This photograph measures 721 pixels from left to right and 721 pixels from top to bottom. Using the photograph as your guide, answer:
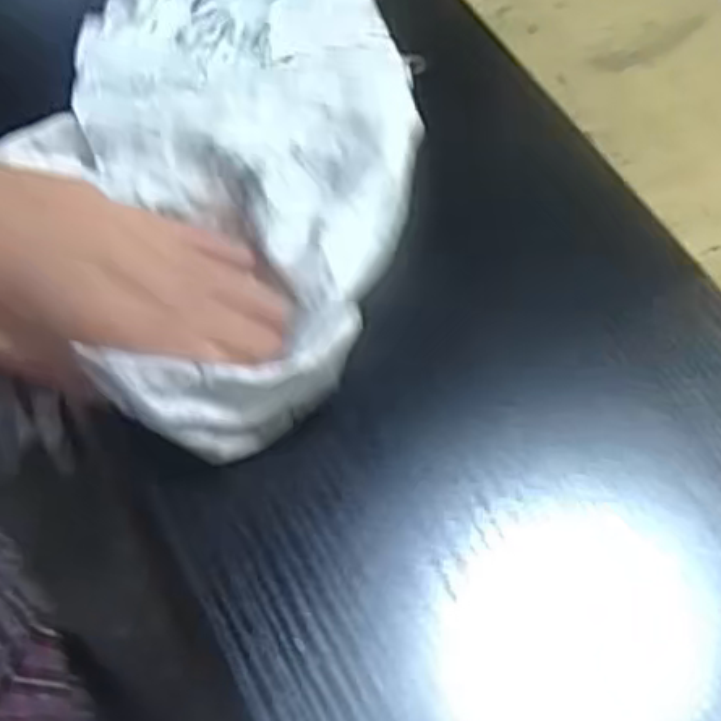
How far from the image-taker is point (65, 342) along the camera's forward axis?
0.316 meters

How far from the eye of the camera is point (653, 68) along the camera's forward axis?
0.812 meters

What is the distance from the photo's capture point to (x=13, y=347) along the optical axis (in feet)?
1.046

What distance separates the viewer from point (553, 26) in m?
0.863

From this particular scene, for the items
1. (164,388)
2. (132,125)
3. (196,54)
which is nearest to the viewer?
(164,388)

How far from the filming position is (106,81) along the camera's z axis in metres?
0.420

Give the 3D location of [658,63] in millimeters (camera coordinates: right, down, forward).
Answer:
(235, -233, 815)

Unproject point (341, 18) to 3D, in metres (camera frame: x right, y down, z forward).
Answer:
(-0.009, -0.149, 0.454)

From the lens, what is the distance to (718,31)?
0.846 m

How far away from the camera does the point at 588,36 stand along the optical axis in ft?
2.774

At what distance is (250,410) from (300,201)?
0.279 ft

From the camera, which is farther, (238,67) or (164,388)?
(238,67)

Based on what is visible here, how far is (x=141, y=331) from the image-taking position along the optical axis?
1.045ft

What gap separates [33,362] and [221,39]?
0.626 ft

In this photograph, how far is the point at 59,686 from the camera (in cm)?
33.2

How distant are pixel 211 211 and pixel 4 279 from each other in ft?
0.300

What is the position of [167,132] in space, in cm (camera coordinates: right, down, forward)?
(-7.2, -8.5, 38.4)

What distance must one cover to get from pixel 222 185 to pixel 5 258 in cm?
8.9

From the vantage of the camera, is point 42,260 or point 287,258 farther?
point 287,258

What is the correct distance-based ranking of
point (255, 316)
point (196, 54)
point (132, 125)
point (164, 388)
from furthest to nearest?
point (196, 54) → point (132, 125) → point (255, 316) → point (164, 388)

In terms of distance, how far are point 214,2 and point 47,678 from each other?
0.299 m

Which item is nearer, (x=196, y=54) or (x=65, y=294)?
(x=65, y=294)

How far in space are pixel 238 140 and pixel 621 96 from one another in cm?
51.1
